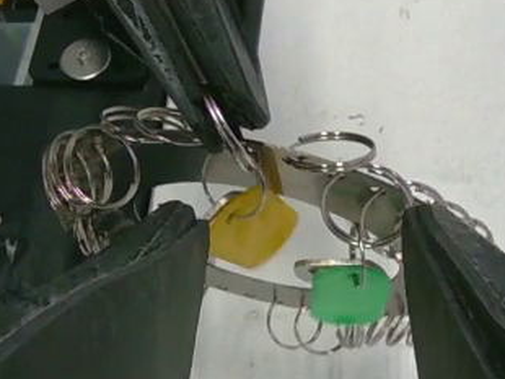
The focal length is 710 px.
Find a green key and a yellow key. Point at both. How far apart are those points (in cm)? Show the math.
Green key: pixel (352, 288), depth: about 16.6 cm
Yellow key: pixel (251, 230), depth: about 16.7 cm
Difference across the image: about 2.7 cm
Depth difference = 16.7 - 16.6 = 0.1 cm
Distance = sqrt(difference across the image^2 + depth difference^2) = sqrt(2.7^2 + 0.1^2) = 2.7 cm
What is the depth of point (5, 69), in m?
0.423
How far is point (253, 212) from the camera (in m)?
0.165
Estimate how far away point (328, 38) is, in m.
0.433
